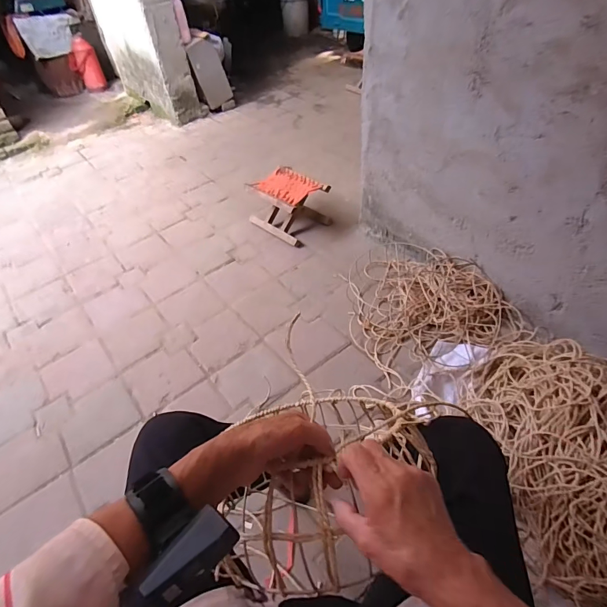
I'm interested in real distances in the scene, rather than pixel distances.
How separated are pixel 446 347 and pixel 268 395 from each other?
0.557 m

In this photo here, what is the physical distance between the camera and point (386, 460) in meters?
0.342

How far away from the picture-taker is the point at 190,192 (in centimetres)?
193.7

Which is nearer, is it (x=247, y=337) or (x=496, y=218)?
(x=496, y=218)

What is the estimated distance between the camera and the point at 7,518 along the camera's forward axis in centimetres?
92.1

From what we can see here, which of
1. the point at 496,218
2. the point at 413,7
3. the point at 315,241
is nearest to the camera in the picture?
the point at 413,7

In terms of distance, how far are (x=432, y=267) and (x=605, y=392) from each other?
618 mm

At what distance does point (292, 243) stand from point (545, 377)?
38.95 inches

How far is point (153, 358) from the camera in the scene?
48.31 inches

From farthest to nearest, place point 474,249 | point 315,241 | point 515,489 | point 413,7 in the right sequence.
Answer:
point 315,241, point 474,249, point 413,7, point 515,489

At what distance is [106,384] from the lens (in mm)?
1176

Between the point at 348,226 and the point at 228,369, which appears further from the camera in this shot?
the point at 348,226

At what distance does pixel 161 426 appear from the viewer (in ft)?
1.779

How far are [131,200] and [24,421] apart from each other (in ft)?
3.990

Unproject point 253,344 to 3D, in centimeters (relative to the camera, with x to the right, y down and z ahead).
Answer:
(-15.9, 13.3, 122.6)

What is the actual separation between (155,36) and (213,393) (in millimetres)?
2253

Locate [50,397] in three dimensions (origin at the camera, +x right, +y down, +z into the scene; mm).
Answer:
(-771, 285, 1159)

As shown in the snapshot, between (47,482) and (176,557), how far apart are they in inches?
36.92

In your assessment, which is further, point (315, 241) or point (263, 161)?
point (263, 161)

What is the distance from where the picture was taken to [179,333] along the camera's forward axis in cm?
128.5

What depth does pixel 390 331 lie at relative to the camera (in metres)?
1.200

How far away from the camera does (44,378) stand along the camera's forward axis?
120.8cm

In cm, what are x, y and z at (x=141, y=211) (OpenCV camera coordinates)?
(-80.1, -45.6, 188.0)
